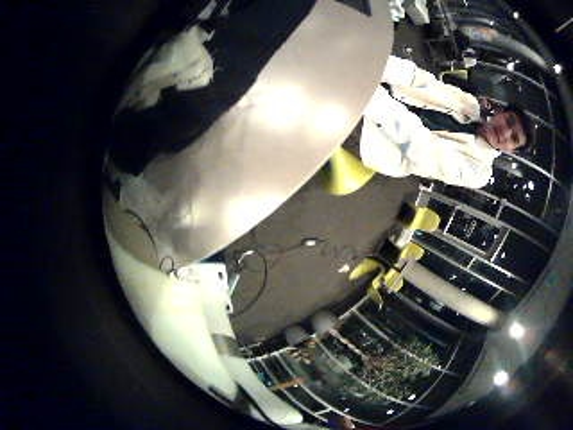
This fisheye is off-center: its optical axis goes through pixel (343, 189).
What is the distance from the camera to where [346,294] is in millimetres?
2515

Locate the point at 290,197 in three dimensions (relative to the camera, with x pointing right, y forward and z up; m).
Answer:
(-0.408, 1.002, -0.066)

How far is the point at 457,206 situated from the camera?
2.540m

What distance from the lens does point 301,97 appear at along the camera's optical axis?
0.140m

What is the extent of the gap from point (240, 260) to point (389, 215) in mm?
2261

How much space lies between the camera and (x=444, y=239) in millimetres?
2713

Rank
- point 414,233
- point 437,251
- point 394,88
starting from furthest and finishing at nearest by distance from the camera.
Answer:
1. point 414,233
2. point 437,251
3. point 394,88

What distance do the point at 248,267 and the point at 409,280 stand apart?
3.519 metres

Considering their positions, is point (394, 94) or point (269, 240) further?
point (269, 240)

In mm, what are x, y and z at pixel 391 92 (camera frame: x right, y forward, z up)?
(204, 478, 416)

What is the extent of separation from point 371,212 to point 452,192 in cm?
341.6

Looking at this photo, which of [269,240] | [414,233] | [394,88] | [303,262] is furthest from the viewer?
[414,233]

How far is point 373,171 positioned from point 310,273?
1451 millimetres

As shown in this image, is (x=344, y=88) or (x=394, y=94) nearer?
(x=344, y=88)

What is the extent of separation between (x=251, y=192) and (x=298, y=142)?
0.083 metres

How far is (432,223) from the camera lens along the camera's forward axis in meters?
2.365

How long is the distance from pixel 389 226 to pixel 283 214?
7.062 feet

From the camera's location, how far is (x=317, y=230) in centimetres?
130.2

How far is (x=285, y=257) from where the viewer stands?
3.731ft

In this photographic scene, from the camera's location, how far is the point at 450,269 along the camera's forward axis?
3587mm

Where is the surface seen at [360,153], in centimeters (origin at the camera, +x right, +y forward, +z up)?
(7.1, 54.3, 15.0)

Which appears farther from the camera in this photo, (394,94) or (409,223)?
(409,223)

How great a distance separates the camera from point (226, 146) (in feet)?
0.346
